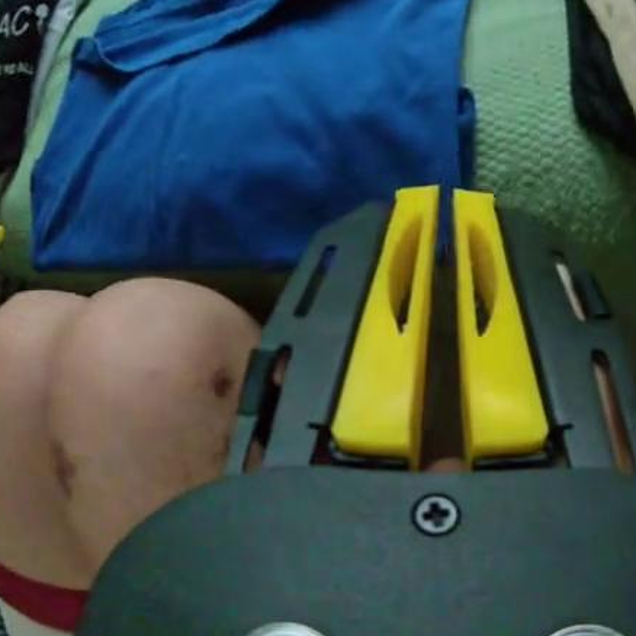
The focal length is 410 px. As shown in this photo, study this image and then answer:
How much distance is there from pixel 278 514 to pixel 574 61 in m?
0.269

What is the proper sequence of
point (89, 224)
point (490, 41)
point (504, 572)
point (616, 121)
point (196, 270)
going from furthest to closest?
point (89, 224) → point (196, 270) → point (490, 41) → point (616, 121) → point (504, 572)

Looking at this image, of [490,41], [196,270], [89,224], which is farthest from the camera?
[89,224]

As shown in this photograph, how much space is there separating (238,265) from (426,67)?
0.189m

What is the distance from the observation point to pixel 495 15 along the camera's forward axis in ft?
0.700

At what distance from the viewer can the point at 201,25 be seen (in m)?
0.333

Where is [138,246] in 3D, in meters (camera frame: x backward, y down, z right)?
(-0.337, -0.052, -0.153)

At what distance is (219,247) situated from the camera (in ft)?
0.983

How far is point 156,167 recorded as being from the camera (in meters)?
0.316

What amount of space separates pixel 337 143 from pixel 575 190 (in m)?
0.151

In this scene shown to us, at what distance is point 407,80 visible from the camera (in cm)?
22.3

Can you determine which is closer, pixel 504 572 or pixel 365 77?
pixel 504 572

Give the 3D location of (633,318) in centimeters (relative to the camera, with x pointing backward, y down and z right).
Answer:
(-21.3, 1.1, 20.1)

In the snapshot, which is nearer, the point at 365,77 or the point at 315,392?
the point at 315,392

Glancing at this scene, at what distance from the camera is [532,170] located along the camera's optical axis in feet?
0.646

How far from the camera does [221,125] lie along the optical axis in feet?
0.946

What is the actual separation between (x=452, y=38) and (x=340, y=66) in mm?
82

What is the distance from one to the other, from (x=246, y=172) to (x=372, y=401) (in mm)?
241

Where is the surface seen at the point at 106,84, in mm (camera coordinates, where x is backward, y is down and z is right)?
(-375, -222, -244)

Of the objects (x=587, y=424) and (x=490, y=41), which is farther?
(x=490, y=41)

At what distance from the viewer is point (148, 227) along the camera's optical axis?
326 mm

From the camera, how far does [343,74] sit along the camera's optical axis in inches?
9.72

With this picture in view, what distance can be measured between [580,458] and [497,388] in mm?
19
